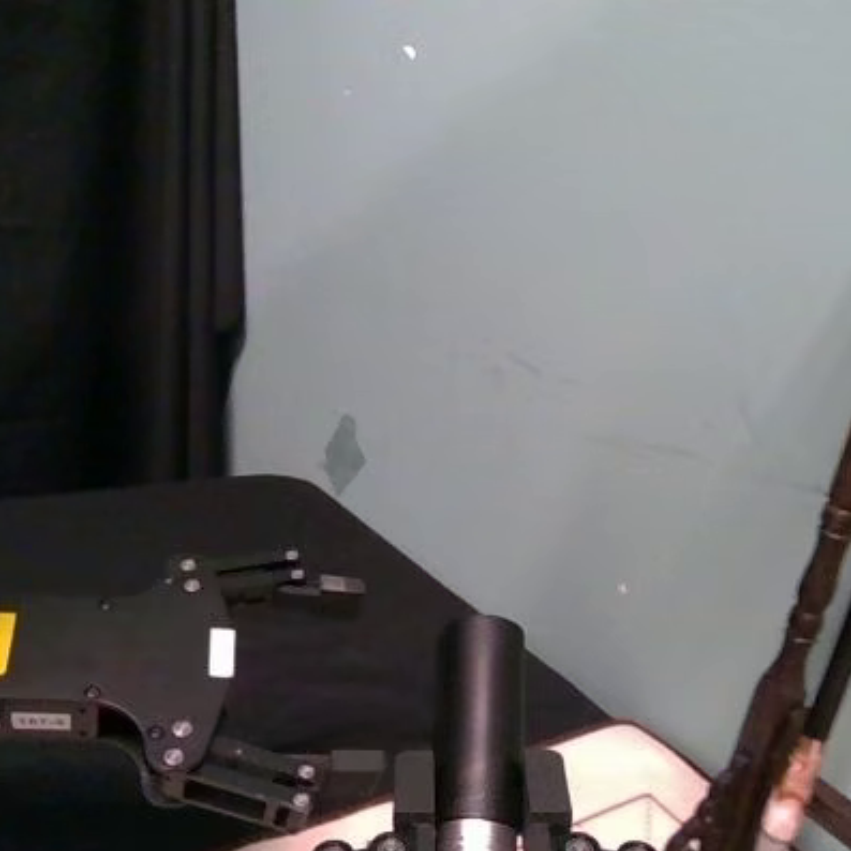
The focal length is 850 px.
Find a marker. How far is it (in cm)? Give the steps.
Pixel: (481, 734)
Opposite edges: (435, 780), (521, 782)
Size in pixels = √((521 − 435)² + (782 − 780)²) = 86 px
True size ≈ 1.6 cm
Depth = focal length × true size ÷ size in pixels = 850 × 1.6 ÷ 86 = 15.8 cm
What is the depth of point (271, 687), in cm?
50.8
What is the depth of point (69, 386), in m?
0.925
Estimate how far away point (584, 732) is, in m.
0.501
